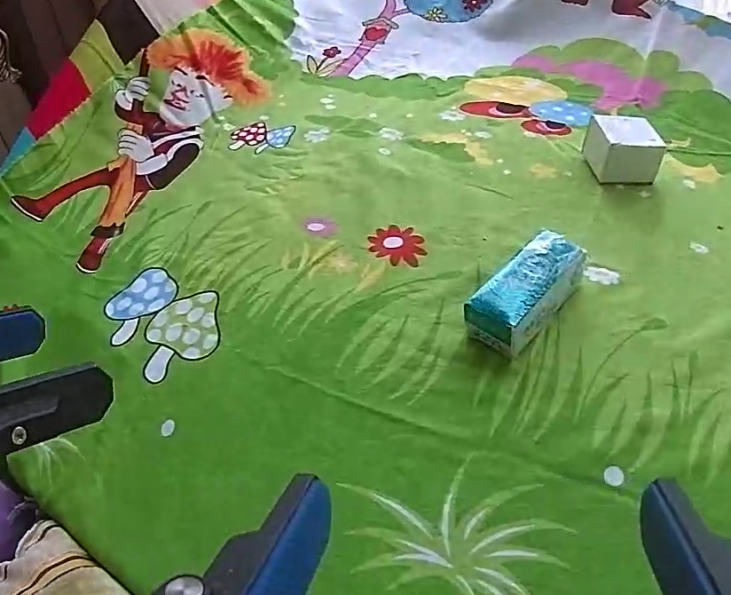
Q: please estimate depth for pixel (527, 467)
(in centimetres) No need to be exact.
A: 23 centimetres.
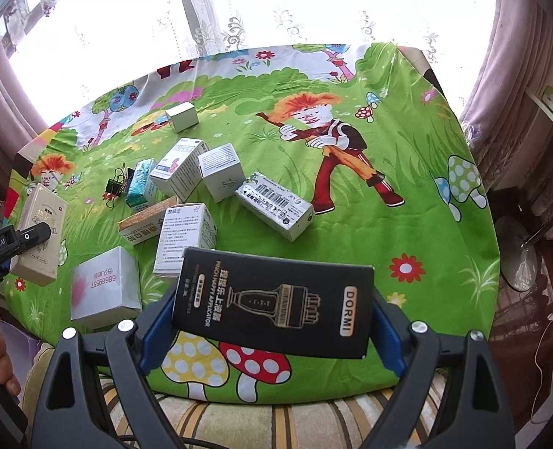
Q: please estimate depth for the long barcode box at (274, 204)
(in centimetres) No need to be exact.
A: 20 centimetres.
